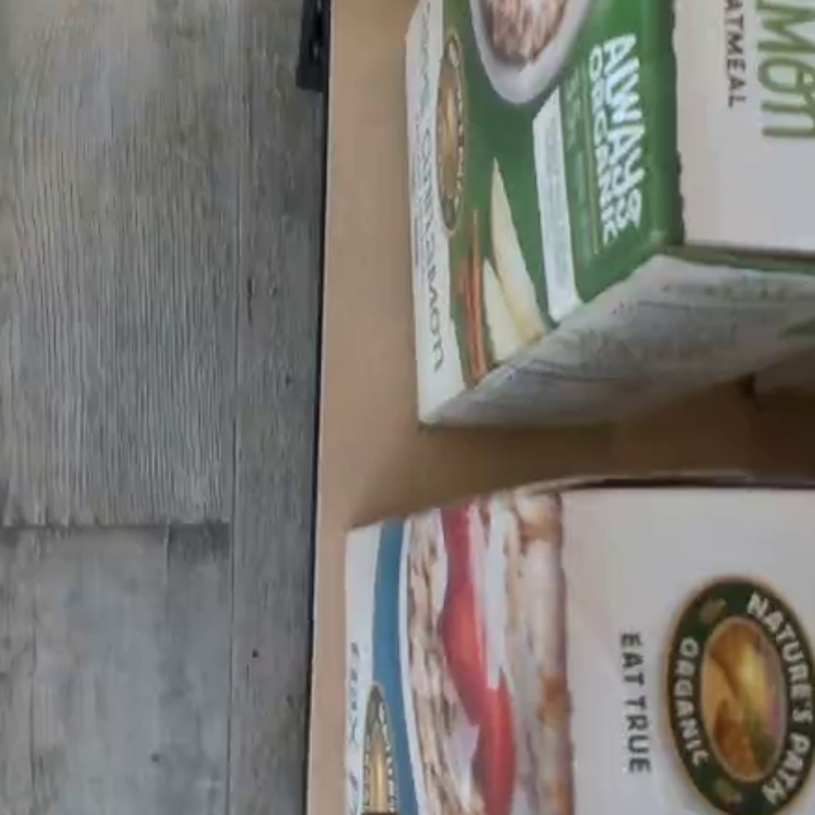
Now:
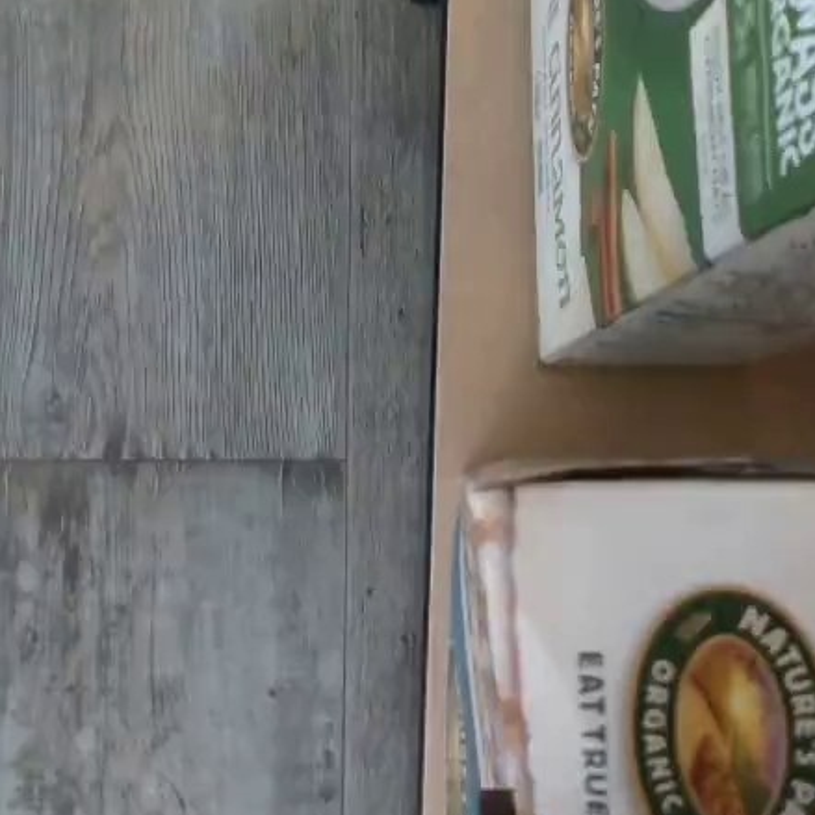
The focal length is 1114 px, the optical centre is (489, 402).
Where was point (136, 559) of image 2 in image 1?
[16, 627]
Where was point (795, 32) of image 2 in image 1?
[611, 124]
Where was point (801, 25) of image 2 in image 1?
[615, 118]
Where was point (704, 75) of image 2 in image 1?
[545, 159]
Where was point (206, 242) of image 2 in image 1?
[93, 312]
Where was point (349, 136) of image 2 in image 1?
[237, 211]
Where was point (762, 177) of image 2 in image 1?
[590, 247]
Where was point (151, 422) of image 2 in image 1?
[33, 489]
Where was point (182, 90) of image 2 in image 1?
[71, 166]
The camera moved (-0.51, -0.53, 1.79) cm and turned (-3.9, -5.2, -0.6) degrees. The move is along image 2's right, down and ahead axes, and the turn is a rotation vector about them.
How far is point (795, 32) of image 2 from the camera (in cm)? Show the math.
In image 1: (611, 124)
Lens distortion: small
With the camera's turn undone = (611, 124) rotated by (3.9, 5.2, 0.6) degrees = (722, 39)
Parallax in x = 722 − 795 = -73 px
Pixels from centre = 722 − 489 = 233 px
Depth = (focal length × move right − pixels from centre × move ahead) ÷ parallax = (1114 × (-0.51) − 233 × 1.79) ÷ (-73) = (-568.14 − 417.07) ÷ (-73) = -985.21 ÷ (-73) = 13.5 cm
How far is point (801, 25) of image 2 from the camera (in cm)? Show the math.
In image 1: (615, 118)
Lens distortion: small
With the camera's turn undone = (615, 118) rotated by (3.9, 5.2, 0.6) degrees = (726, 33)
Parallax in x = 726 − 801 = -75 px
Pixels from centre = 726 − 489 = 237 px
Depth = (focal length × move right − pixels from centre × move ahead) ÷ parallax = (1114 × (-0.51) − 237 × 1.79) ÷ (-75) = (-568.14 − 424.23) ÷ (-75) = -992.37 ÷ (-75) = 13.2 cm
